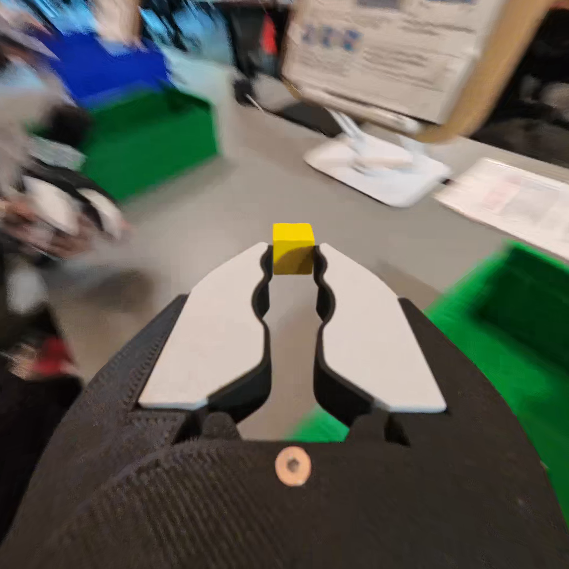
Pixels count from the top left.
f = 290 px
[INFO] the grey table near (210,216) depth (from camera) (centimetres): 48.9
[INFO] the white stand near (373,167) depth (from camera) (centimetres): 52.0
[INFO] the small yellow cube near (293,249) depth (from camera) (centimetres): 13.8
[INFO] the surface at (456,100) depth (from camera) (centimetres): 31.0
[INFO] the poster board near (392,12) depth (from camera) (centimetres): 32.9
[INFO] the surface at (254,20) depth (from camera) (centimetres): 229.6
